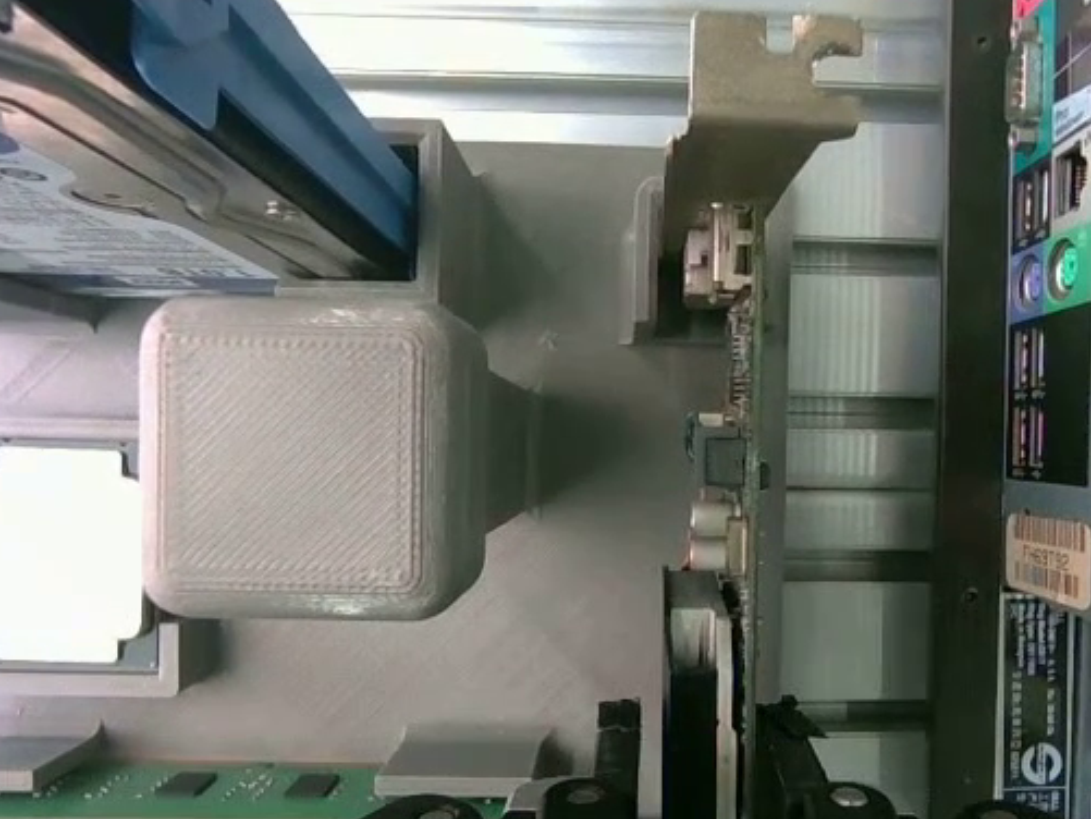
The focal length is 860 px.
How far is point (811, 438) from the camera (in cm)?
22.3
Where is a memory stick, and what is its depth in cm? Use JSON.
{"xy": [184, 785], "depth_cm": 19.9}
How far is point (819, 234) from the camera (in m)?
0.221
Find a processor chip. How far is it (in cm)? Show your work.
Location: (44, 549)
Edges: (55, 449), (55, 661)
Size in the image = 661 - 449 = 212 px
Real size ~ 4.9 cm
Distance = focal length * real size / size in the image = 860 * 4.9 / 212 = 19.9 cm
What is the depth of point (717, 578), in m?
0.150
